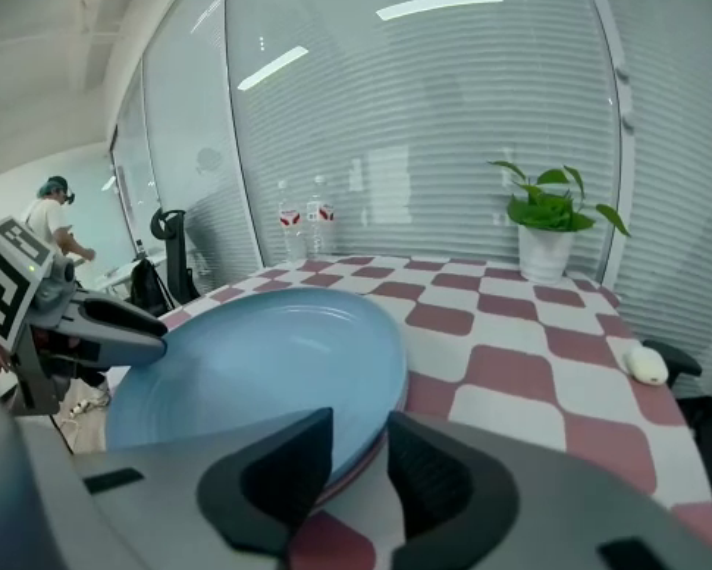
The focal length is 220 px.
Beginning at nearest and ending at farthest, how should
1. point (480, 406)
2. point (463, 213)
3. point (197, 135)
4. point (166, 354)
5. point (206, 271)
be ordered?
1. point (480, 406)
2. point (166, 354)
3. point (463, 213)
4. point (197, 135)
5. point (206, 271)

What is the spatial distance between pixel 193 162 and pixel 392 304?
1.205 meters

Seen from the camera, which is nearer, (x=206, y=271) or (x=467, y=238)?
(x=467, y=238)

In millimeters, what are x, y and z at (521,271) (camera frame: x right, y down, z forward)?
(315, -32, 362)

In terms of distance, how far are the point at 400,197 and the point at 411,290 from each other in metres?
0.288

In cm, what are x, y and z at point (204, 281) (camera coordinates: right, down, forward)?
(-100.9, -4.0, 132.7)

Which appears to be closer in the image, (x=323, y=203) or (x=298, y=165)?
(x=323, y=203)

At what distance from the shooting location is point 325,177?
572 millimetres

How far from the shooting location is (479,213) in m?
0.461

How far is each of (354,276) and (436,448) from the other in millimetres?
409

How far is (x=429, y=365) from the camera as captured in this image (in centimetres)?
20.0

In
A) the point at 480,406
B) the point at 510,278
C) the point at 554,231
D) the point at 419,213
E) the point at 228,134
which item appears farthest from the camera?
the point at 228,134

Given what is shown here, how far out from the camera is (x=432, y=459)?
0.062 m

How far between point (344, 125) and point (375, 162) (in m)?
0.135

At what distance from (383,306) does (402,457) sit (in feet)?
0.838

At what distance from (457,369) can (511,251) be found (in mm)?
408

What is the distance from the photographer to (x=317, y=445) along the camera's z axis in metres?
0.081

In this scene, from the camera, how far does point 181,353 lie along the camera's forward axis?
188mm

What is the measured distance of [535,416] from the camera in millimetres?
124

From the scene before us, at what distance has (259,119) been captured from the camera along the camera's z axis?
630mm

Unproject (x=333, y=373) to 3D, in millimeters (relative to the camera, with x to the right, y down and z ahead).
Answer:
(-17, 68, 160)

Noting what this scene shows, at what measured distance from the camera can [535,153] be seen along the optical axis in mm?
352

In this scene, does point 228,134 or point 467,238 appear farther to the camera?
point 228,134
